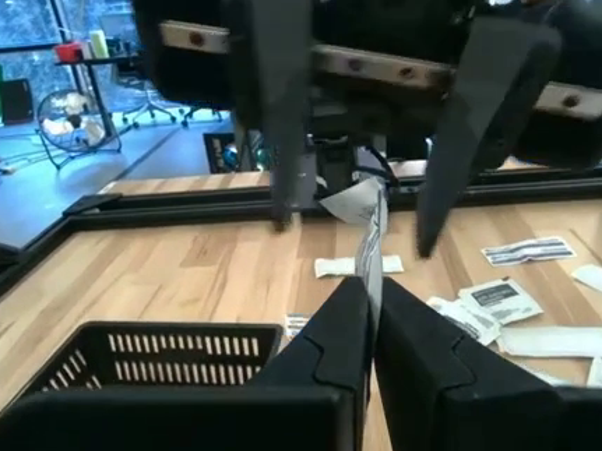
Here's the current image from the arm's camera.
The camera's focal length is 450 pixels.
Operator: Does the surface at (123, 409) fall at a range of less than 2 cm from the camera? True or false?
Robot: False.
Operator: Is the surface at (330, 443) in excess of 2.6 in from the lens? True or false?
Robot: False.
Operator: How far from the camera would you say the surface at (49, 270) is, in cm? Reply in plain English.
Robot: The z-distance from the camera to the surface at (49, 270) is 54.3 cm.
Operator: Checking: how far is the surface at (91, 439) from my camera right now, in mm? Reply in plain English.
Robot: The camera sees the surface at (91, 439) at a depth of 37 mm.
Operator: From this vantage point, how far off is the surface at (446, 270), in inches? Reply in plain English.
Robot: Along the camera's viewing axis, the surface at (446, 270) is 17.4 in out.
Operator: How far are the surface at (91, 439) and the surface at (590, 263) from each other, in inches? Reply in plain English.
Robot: The segment joining the surface at (91, 439) and the surface at (590, 263) has a length of 19.1 in.
